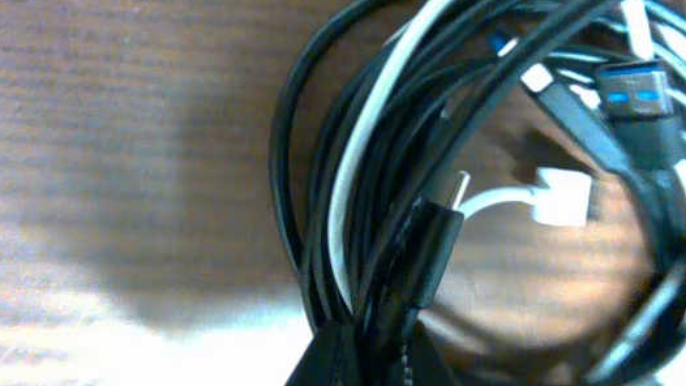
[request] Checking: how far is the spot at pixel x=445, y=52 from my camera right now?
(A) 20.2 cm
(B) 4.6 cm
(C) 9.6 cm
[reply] (C)
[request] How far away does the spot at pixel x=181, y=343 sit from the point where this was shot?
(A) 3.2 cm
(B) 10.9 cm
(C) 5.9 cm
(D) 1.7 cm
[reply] (B)
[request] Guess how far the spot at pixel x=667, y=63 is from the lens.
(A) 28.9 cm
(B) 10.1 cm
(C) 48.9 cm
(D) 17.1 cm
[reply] (B)
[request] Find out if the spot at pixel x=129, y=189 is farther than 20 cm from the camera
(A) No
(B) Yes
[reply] (A)
